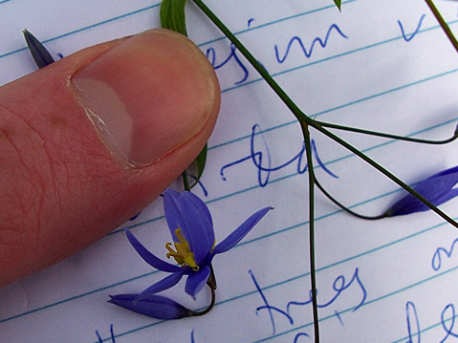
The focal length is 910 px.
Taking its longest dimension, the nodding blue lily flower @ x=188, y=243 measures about 18mm.
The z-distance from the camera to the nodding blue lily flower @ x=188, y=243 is 106mm.
